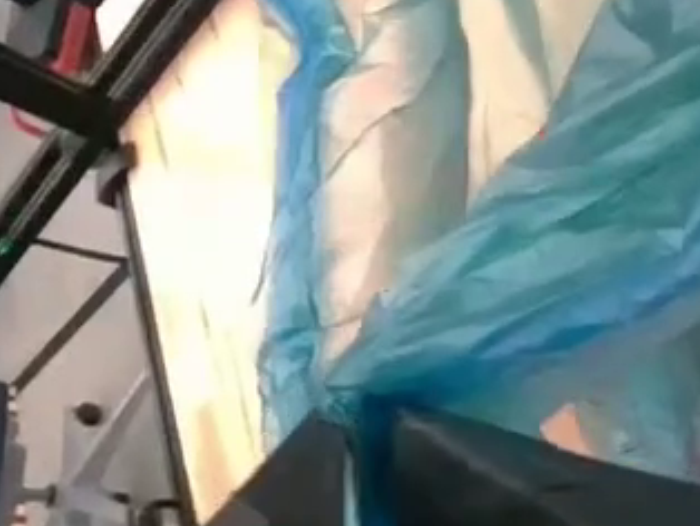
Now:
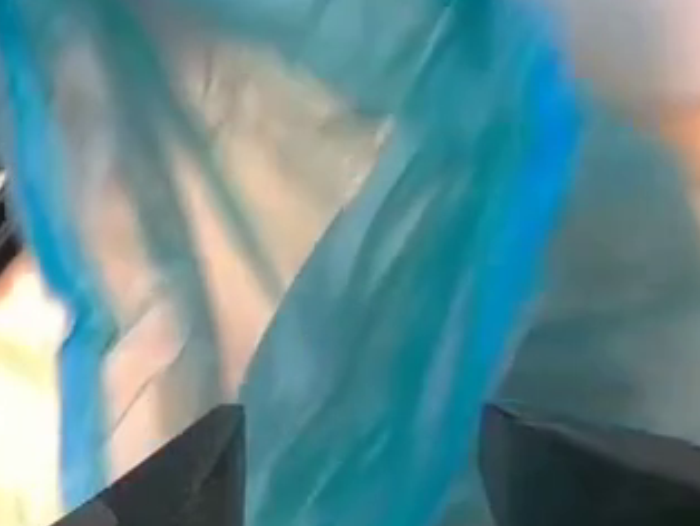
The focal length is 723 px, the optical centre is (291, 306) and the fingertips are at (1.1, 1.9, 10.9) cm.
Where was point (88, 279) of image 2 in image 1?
out of view
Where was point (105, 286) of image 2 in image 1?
out of view
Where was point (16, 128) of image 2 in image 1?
out of view
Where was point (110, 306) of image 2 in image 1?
[342, 23]
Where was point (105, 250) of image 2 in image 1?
out of view
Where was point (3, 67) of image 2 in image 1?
out of view
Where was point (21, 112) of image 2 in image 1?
out of view
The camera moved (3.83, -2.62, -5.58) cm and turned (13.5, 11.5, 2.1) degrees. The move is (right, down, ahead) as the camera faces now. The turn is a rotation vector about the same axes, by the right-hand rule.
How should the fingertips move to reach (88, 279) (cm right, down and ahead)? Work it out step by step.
In image 1: out of view, so can't triangulate
Depth ≈ 26.4 cm
Right of the camera = (x - centre x) · depth / focal length = (88 - 291) · 26.4 / 723 = -7.4 cm
Down from the camera = (y - centre y) · depth / focal length = (279 - 306) · 26.4 / 723 = -1.0 cm
Offset = (right, down, depth) - fingertips = (-7.4, -1.0, 26.4) - (1.1, 1.9, 10.9) = (-8.5, -2.9, 15.5) cm
Would the fingertips close on that exact spot? no
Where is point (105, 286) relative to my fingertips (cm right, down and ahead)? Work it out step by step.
In image 1: out of view, so can't triangulate
Depth ≈ 26.5 cm
Right of the camera = (x - centre x) · depth / focal length = (105 - 291) · 26.5 / 723 = -6.8 cm
Down from the camera = (y - centre y) · depth / focal length = (286 - 306) · 26.5 / 723 = -0.7 cm
Offset = (right, down, depth) - fingertips = (-6.8, -0.7, 26.5) - (1.1, 1.9, 10.9) = (-7.9, -2.6, 15.6) cm
Would the fingertips close on that exact spot? no
